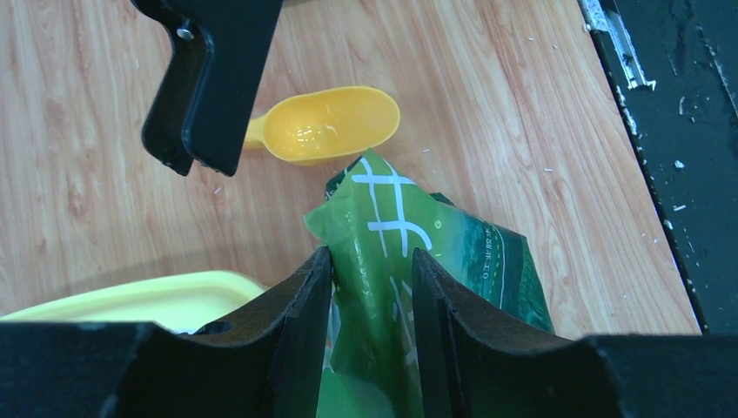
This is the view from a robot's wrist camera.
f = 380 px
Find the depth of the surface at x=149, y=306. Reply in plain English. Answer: The depth at the surface at x=149, y=306 is 26.8 cm.
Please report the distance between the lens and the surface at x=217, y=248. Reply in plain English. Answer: In camera coordinates, the surface at x=217, y=248 has a depth of 37.8 cm.
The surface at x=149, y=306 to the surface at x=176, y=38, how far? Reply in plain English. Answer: As the crow flies, the surface at x=149, y=306 to the surface at x=176, y=38 is 22.5 cm.
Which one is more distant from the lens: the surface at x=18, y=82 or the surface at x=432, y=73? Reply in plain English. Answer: From the camera's viewpoint, the farther of the surface at x=18, y=82 and the surface at x=432, y=73 is the surface at x=18, y=82.
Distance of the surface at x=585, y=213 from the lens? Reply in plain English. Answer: Measured from the camera, the surface at x=585, y=213 is 28.7 cm away.
